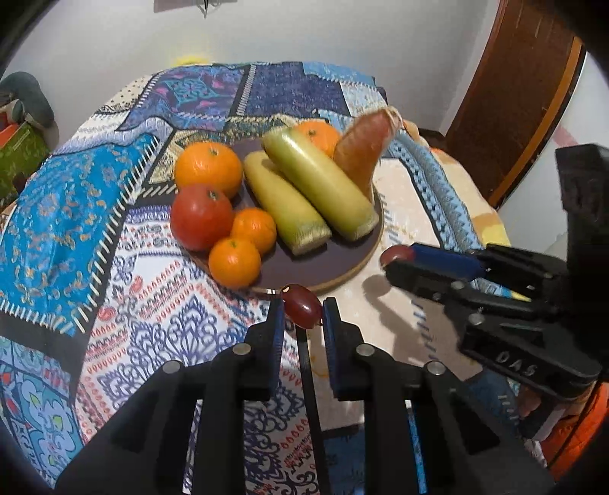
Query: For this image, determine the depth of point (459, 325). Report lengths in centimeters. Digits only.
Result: 8.4
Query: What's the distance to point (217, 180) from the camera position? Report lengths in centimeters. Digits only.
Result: 17.6
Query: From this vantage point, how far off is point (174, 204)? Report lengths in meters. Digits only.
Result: 0.141
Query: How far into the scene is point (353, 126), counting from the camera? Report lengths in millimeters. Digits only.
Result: 164
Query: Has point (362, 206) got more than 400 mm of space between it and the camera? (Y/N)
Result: N
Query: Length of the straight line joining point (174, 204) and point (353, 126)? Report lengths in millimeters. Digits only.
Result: 144
